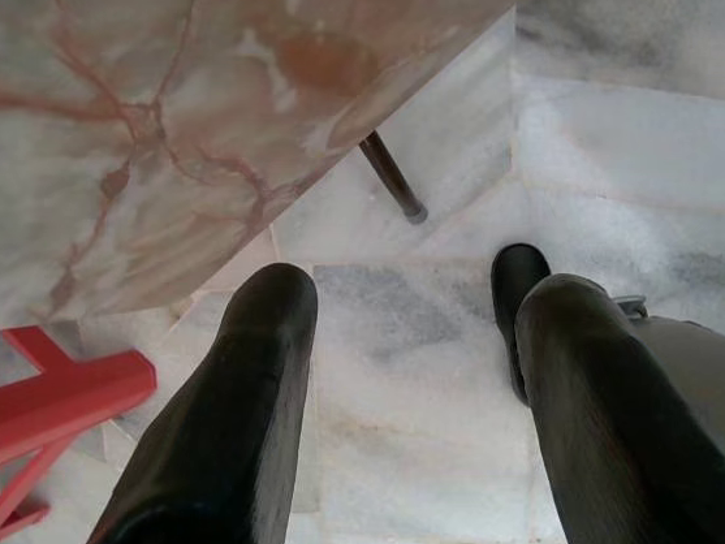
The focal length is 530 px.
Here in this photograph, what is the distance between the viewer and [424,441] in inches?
26.64

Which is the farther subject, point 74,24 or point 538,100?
point 538,100

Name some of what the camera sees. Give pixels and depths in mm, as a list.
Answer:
- black leg [391,177]: 536 mm

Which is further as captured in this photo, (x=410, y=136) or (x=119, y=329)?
(x=119, y=329)

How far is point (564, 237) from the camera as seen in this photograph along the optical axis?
619mm

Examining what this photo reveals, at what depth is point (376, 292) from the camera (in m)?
0.673

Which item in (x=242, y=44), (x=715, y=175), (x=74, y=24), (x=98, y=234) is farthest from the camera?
(x=715, y=175)

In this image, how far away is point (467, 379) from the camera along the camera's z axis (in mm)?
657

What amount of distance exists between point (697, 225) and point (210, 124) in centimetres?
56.8

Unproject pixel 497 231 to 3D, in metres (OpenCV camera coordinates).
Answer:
(0.163, -0.049, 0.634)

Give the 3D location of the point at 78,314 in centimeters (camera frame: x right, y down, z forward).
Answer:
(-17.4, 2.6, 33.0)

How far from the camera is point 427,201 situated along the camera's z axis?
649 millimetres

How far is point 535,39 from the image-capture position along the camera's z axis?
0.608 m

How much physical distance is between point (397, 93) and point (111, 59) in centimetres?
22.2

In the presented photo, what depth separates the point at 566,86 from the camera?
0.605 meters

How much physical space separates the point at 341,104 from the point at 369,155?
0.626ft

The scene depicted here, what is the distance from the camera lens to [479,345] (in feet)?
2.133

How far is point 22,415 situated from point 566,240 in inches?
25.37
